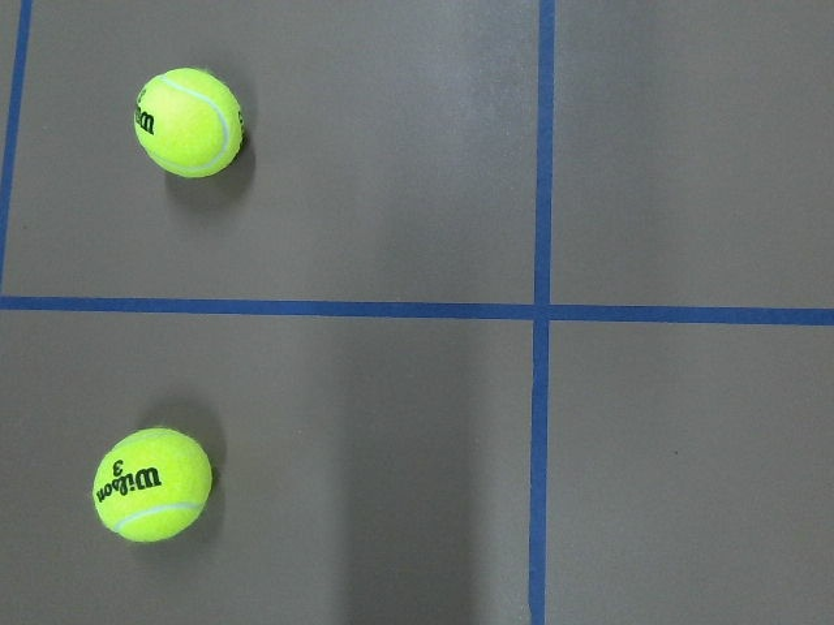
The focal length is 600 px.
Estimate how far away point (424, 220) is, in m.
0.405
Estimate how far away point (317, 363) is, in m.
0.407
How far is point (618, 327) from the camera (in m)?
0.380
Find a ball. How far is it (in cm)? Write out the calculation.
Location: (151, 485)
Edge pixels: (99, 465), (204, 504)
Apparent size = √((204 − 99)² + (504 − 465)²) = 112 px
True size ≈ 6.6 cm
Distance from the camera = focal length × true size / apparent size = 600 × 6.6 / 112 = 35.4 cm
